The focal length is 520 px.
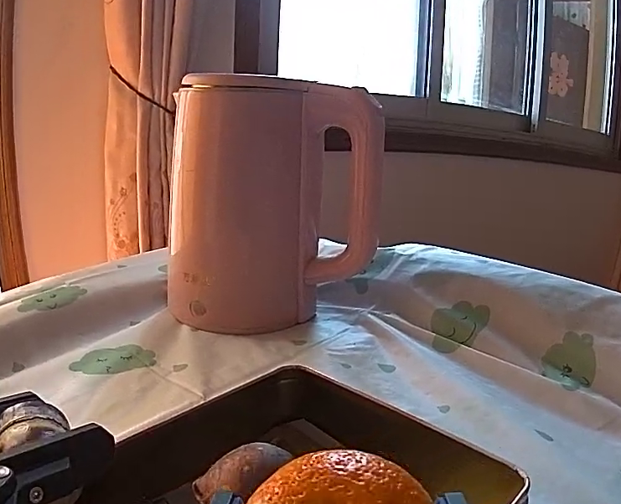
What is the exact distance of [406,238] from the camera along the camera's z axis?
146.5 cm

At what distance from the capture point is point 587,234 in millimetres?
1910

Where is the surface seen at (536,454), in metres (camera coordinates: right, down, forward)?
(0.134, 0.114, 0.264)

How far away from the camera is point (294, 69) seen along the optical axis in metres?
1.294

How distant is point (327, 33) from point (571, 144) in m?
1.100

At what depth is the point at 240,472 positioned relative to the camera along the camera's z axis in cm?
19.3

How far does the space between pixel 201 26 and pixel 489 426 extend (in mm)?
968

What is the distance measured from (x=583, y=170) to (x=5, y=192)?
75.12 inches

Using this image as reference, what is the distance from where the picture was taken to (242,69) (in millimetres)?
1131

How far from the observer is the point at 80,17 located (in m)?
0.902

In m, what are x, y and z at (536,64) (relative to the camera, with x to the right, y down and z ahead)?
(0.794, -0.724, 1.669)

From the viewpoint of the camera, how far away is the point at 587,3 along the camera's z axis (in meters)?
1.816

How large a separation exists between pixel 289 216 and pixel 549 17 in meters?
1.725

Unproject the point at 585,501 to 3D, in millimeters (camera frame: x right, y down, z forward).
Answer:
(150, 128, 225)

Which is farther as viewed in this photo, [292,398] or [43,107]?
[43,107]

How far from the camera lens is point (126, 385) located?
13.44 inches

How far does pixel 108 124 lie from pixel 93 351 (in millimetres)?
711

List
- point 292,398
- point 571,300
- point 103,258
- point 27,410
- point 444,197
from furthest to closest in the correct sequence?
point 444,197, point 103,258, point 571,300, point 292,398, point 27,410

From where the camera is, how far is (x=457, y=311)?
0.411 m

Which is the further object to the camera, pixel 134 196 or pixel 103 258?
pixel 103 258

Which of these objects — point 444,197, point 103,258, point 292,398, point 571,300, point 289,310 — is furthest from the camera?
point 444,197

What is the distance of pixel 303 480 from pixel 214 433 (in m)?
0.166

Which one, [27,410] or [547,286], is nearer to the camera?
[27,410]
